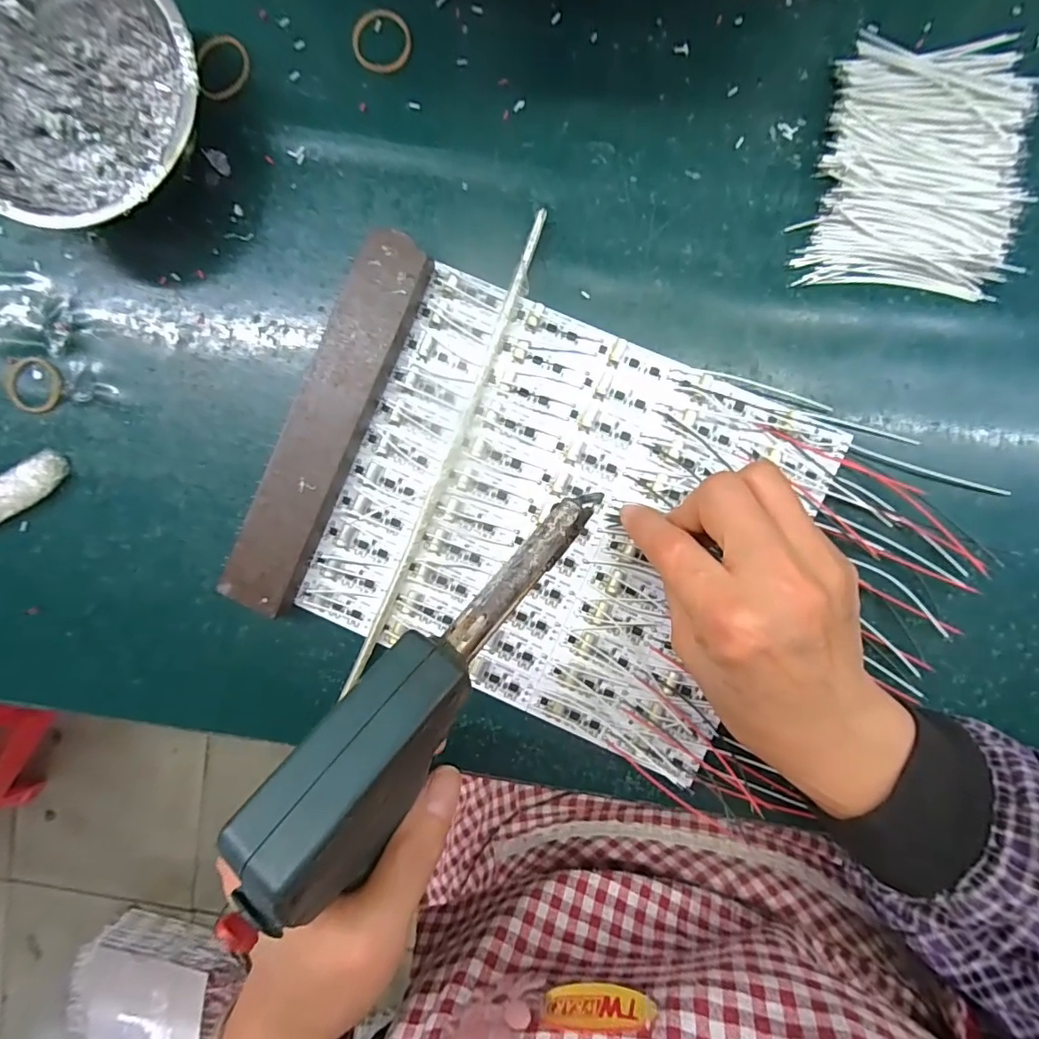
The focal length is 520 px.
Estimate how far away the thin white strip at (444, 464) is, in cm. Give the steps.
Endpoints: (546, 215), (355, 683)
True span ≈ 26.1 cm
Apparent span = √((546 − 355)² + (683 − 215)²) = 505 px
Depth = focal length × true span / apparent span = 520 × 26.1 / 505 = 26.9 cm
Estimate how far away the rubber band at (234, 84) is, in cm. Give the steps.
Endpoints: (223, 34), (223, 102)
True span ≈ 3.5 cm
Apparent span = 102 − 34 = 68 px
Depth = focal length × true span / apparent span = 520 × 3.5 / 68 = 26.8 cm
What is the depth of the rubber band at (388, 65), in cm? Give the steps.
Endpoints: (382, 8), (382, 75)
True span ≈ 3.4 cm
Apparent span = 75 − 8 = 67 px
Depth = focal length × true span / apparent span = 520 × 3.4 / 67 = 26.4 cm
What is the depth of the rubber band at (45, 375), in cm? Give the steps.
Endpoints: (4, 384), (64, 384)
True span ≈ 3.3 cm
Apparent span = 64 − 4 = 60 px
Depth = focal length × true span / apparent span = 520 × 3.3 / 60 = 28.6 cm
